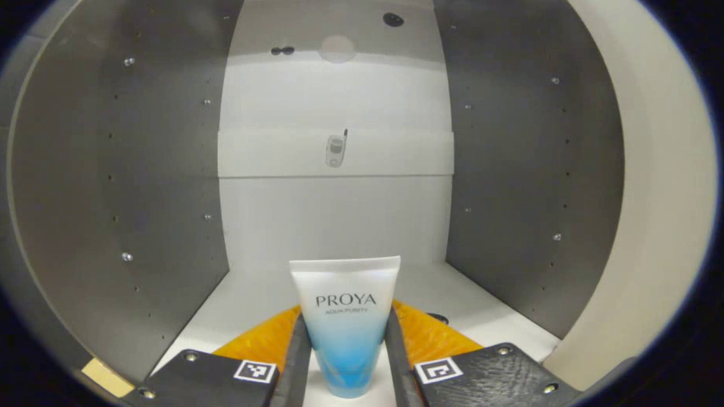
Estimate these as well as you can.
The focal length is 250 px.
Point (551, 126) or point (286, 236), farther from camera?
Point (286, 236)
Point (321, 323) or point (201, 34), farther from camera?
Point (201, 34)
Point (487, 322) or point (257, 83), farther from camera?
Point (257, 83)
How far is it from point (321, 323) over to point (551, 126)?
0.26 metres
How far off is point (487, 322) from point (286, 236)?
0.31 metres
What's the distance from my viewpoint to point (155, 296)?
0.15 metres
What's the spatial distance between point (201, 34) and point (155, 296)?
0.34 metres
